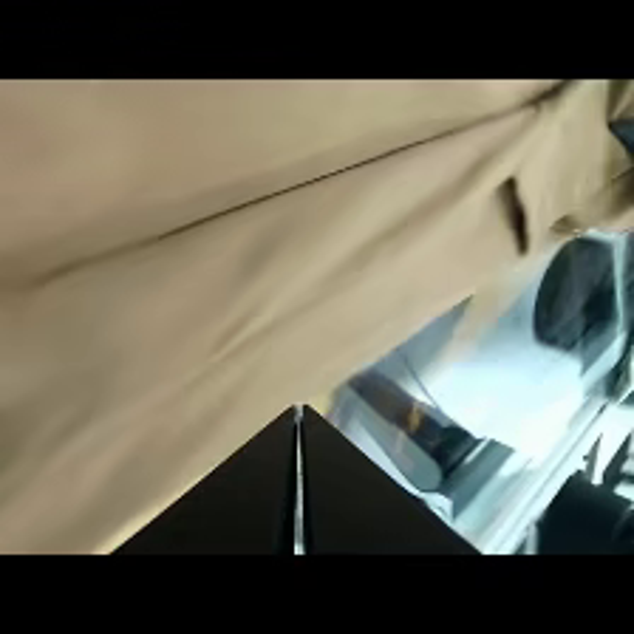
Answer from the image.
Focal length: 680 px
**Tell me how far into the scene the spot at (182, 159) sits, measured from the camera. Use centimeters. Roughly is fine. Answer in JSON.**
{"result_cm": 24}

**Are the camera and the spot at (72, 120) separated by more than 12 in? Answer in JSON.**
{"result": false}

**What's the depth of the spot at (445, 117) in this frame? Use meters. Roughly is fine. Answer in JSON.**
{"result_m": 0.35}

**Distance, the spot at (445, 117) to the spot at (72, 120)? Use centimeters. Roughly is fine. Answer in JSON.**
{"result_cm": 21}

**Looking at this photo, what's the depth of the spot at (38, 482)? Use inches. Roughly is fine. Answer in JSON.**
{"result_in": 9}

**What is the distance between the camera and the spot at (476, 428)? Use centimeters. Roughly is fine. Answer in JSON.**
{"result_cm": 61}

